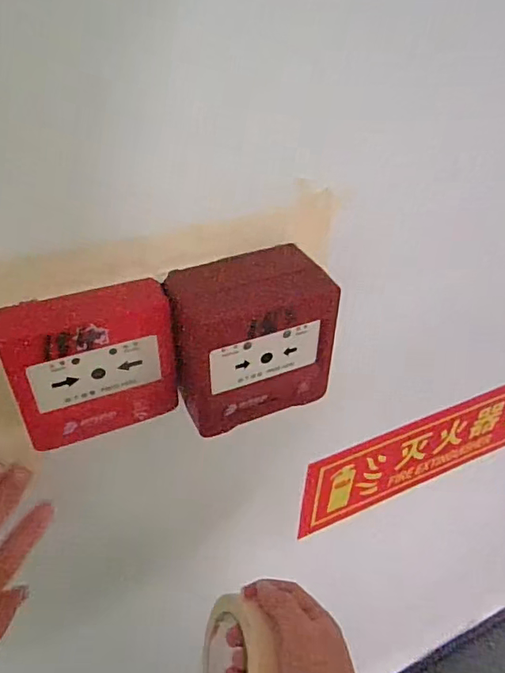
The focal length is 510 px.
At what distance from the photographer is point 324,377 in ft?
1.081

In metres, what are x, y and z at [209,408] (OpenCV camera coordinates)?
(-0.025, 0.042, 0.300)

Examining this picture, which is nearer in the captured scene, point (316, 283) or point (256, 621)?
point (316, 283)

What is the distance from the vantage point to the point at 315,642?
15.06 inches

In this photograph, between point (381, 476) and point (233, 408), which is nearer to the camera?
point (233, 408)

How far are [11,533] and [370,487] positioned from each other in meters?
0.402

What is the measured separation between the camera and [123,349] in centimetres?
28.5

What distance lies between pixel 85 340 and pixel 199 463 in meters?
0.914

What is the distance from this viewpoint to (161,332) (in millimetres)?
300

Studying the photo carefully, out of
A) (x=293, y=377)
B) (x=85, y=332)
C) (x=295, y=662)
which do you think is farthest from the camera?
(x=295, y=662)

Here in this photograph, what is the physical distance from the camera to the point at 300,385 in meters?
0.325

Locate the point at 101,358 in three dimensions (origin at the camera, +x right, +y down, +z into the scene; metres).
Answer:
(-0.083, 0.012, 0.283)

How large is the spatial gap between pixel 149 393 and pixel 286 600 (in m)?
0.215

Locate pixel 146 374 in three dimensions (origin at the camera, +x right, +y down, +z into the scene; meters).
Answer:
(-0.063, 0.023, 0.301)

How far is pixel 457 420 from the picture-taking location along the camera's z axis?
60.5 cm

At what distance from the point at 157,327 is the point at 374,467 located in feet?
1.203

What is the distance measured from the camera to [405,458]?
0.600 m

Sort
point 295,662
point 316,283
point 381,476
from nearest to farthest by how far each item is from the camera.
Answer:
point 316,283, point 295,662, point 381,476

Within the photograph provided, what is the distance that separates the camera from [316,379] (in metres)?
0.328

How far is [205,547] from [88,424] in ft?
3.264

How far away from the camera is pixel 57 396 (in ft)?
0.923

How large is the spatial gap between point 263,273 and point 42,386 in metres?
0.135

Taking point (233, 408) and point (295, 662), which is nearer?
point (233, 408)
